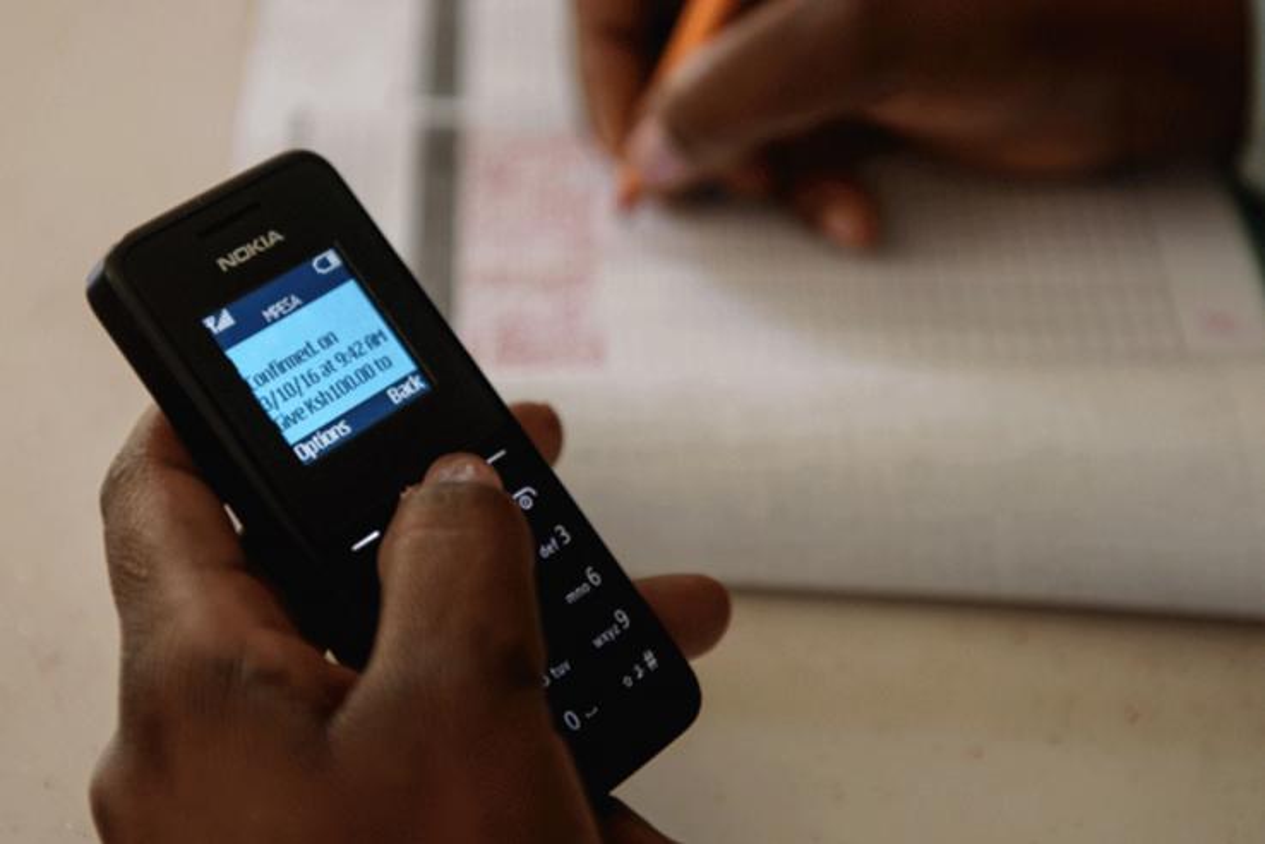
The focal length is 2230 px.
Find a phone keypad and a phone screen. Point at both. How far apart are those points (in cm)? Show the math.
Phone keypad: at (580, 602), depth ≈ 34.1 cm
Phone screen: at (317, 355), depth ≈ 34.1 cm
Difference in the image plane ≈ 5.5 cm
Depth difference = 34.1 − 34.1 = 0.0 cm
Total distance = √(difference in the image plane² + depth difference²) = √(5.5² + 0.0²) = 5.5 cm
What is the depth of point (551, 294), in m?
0.433
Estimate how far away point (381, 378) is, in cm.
34.1
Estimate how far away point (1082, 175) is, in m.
0.464
